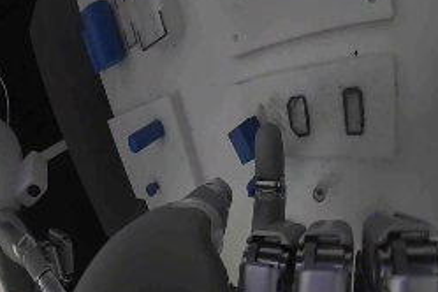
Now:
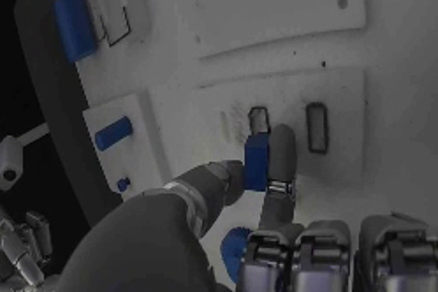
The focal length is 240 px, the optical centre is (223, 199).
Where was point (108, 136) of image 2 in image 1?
[141, 138]
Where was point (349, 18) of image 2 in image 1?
[377, 10]
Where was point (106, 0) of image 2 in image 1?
[138, 6]
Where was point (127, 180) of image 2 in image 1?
[156, 184]
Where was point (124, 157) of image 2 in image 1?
[153, 161]
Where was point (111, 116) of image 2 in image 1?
[141, 121]
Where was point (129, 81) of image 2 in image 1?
[160, 85]
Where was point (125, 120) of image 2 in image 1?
[157, 123]
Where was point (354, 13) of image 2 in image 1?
[382, 5]
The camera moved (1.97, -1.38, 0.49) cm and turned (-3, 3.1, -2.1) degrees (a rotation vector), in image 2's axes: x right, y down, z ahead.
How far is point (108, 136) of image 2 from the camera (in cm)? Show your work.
Same point in image 1: (141, 138)
Lens distortion: too large to triangulate
Depth ≈ 20.0 cm
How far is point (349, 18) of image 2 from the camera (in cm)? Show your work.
Same point in image 1: (377, 10)
Lens distortion: too large to triangulate
Depth ≈ 8.5 cm
